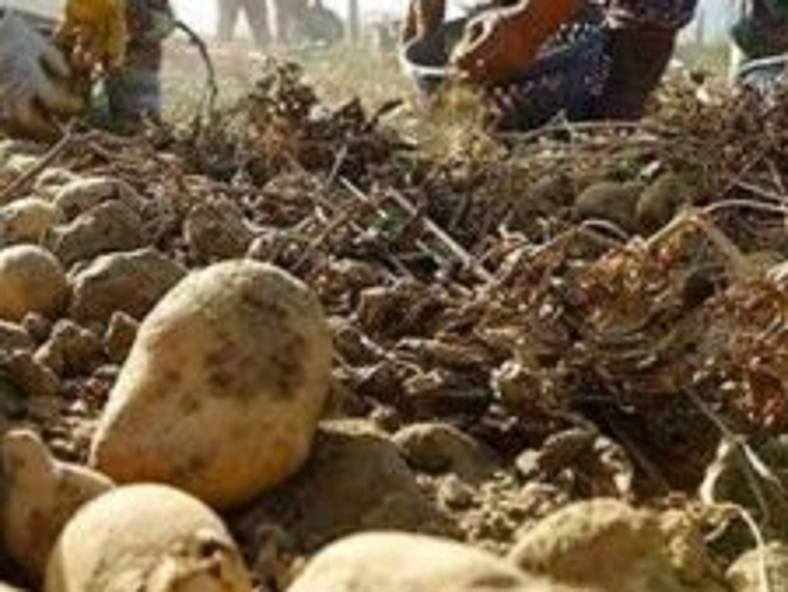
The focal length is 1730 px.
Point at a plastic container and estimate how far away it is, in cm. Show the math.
Location: (530, 85)
Endpoints: (404, 68), (604, 78)
Apparent size = √((604 − 404)² + (78 − 68)²) = 200 px
Real size ≈ 36.1 cm
Distance from the camera = focal length × real size ÷ apparent size = 1730 × 36.1 ÷ 200 = 312.3 cm
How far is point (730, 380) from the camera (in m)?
1.599
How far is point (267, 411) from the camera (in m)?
1.419
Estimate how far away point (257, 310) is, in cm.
144.4
